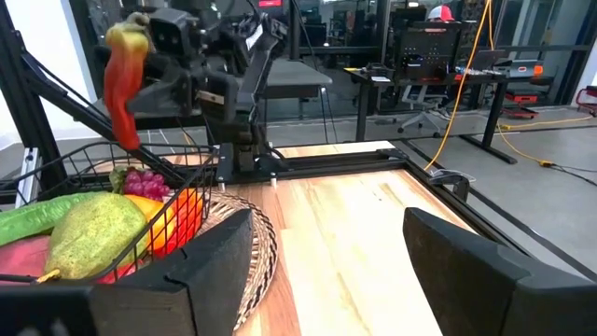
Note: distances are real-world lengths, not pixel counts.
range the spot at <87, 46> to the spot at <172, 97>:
3.57 meters
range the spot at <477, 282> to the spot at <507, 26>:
4.70 meters
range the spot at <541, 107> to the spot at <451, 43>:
3.05 meters
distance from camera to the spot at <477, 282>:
0.07 meters
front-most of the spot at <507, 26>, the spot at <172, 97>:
the spot at <172, 97>
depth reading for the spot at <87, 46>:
3.02 meters
